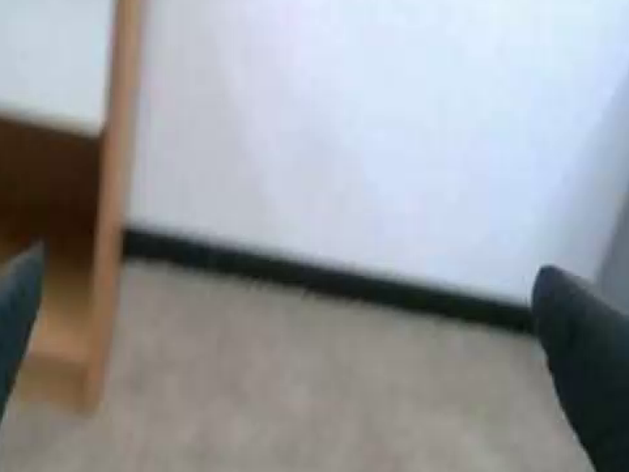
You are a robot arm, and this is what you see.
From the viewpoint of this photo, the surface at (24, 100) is 602 millimeters away.
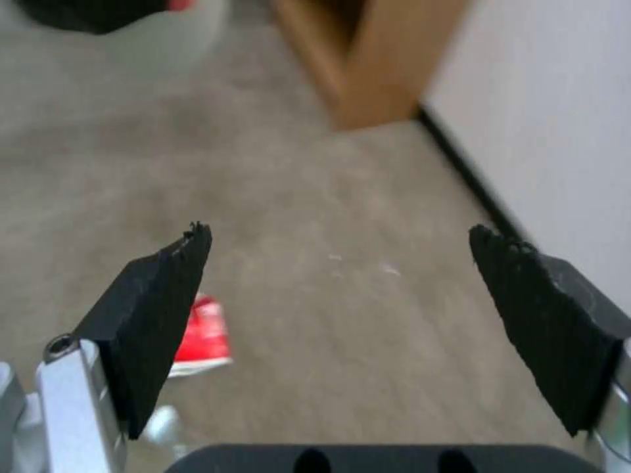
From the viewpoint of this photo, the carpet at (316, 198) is 664 millimeters away.
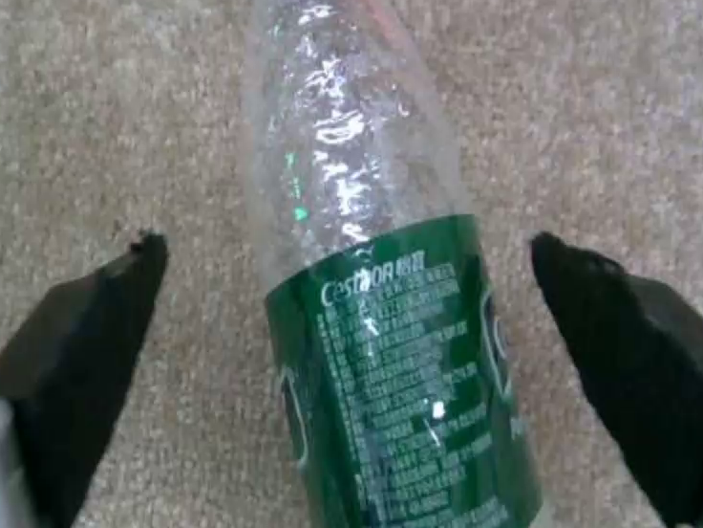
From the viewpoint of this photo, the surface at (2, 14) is 155 millimeters away.
